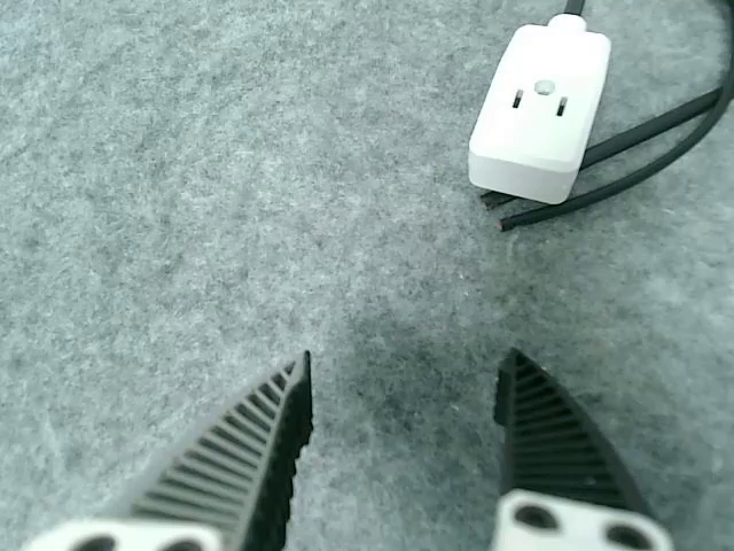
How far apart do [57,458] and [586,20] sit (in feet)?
0.715

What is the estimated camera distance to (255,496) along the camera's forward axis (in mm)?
82

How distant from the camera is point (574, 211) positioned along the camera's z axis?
155 millimetres

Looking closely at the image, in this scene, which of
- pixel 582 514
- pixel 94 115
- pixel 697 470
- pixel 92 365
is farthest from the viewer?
pixel 94 115

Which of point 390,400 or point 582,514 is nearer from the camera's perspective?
point 582,514

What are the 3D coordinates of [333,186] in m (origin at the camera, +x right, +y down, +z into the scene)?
(-0.010, -0.029, 0.169)

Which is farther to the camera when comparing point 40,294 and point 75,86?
point 75,86

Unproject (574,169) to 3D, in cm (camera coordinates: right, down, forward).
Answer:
(5.4, -2.8, 13.4)

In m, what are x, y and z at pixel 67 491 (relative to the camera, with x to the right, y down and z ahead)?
(-0.088, 0.064, 0.154)

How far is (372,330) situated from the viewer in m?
0.154

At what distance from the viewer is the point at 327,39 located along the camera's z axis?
0.186m

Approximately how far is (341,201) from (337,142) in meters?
0.021

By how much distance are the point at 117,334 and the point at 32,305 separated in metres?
0.034

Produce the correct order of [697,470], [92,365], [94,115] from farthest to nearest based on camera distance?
[94,115], [92,365], [697,470]

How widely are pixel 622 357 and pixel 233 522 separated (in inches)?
4.40

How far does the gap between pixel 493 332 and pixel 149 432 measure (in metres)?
0.106

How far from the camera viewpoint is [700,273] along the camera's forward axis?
0.145 m

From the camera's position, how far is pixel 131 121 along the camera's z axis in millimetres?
188

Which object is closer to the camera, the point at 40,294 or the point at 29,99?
the point at 40,294

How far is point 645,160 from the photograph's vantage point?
15.6 centimetres

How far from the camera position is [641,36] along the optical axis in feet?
0.549

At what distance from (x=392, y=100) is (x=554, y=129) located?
5.9cm

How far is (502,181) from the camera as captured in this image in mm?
149
